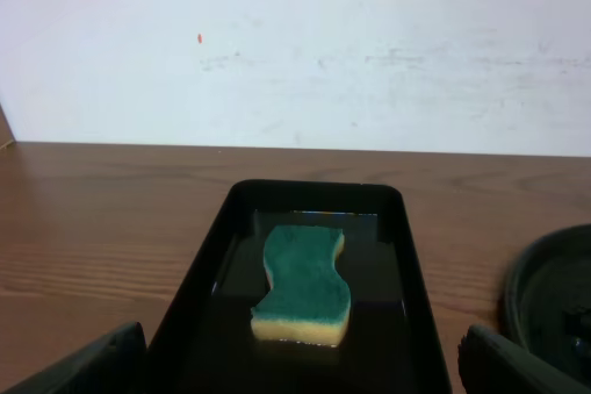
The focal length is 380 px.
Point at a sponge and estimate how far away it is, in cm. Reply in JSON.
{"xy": [300, 314], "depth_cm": 27.6}
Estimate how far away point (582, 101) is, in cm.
55.1
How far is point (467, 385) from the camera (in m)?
0.092
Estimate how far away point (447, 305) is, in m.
0.325
